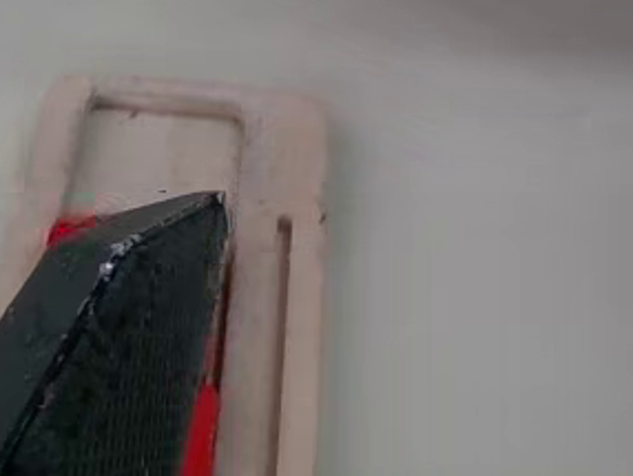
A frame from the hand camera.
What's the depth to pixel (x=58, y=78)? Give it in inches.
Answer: 7.3in.
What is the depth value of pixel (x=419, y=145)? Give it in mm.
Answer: Approximately 194mm.
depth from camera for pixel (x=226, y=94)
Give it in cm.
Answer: Estimated at 19.0cm.
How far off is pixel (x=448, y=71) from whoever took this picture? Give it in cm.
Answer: Depth: 20.4cm.
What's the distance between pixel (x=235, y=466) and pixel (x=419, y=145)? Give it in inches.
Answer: Straight line: 3.1in.
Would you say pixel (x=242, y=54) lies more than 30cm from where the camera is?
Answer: no
